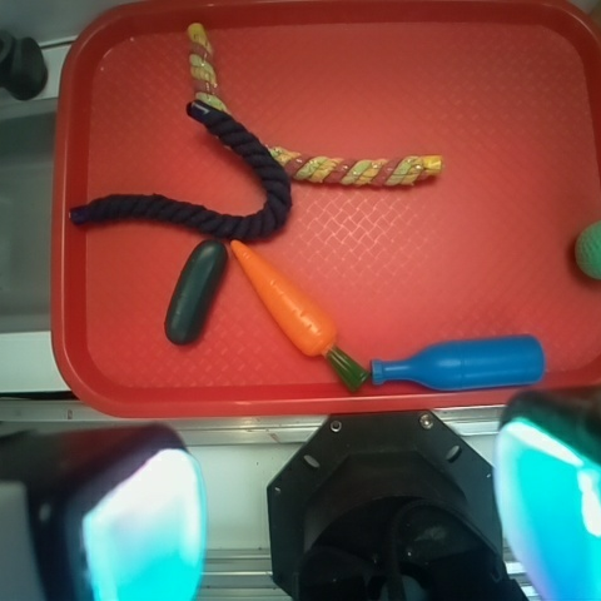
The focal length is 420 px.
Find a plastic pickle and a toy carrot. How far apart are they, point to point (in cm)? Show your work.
Plastic pickle: pixel (194, 292), depth ≈ 26.0 cm
Toy carrot: pixel (286, 302), depth ≈ 26.1 cm
Offset across the image ≈ 5.9 cm
Depth offset = 26.1 - 26.0 = 0.1 cm
Straight-line distance = √(offset across the image² + depth offset²) = √(5.9² + 0.1²) = 5.9 cm
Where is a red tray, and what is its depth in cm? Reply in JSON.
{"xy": [497, 75], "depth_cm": 29.6}
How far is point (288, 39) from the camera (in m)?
0.294
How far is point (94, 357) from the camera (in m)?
0.277
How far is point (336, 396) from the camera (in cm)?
26.3
